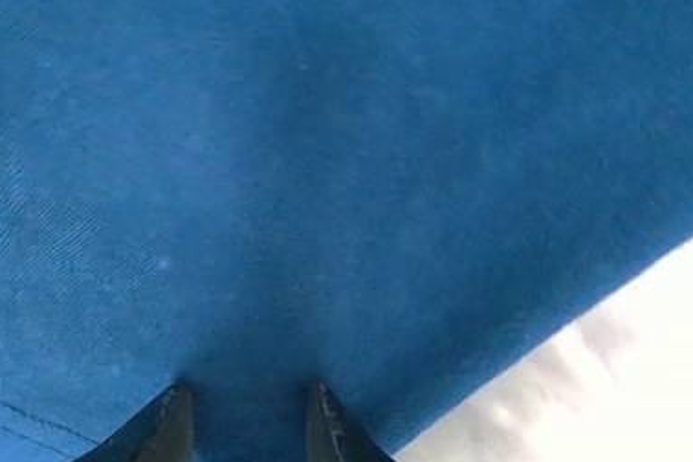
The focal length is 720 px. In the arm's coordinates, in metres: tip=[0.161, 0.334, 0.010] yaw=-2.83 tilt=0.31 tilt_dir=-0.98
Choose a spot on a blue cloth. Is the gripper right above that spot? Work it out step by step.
Blue cloth: at (35, 153)
Going straight down, the gripper lands at: (247, 404)
Error right in the image ≈ -0.036 m
Error up in the image ≈ 0.052 m
Image right, in the arm's axes = (cos(yaw), sin(yaw)) = (cos(-2.83), sin(-2.83)) = (-0.952, -0.307)
Image up, in the arm's axes = (-sin(yaw), cos(yaw)) = (0.307, -0.952)
Move = error right × image right + error up × image up = -0.036 × (-0.952, -0.307) + 0.052 × (0.307, -0.952) = (0.050, -0.038) m
Target = tip + move = (0.161, 0.334) + (0.050, -0.038) = (0.211, 0.296) m
Length of the move = √(0.050² + (-0.038)²) = 0.063 m
Lined up (within 0.02 m)? 0.063 ≥ 0.02, so no
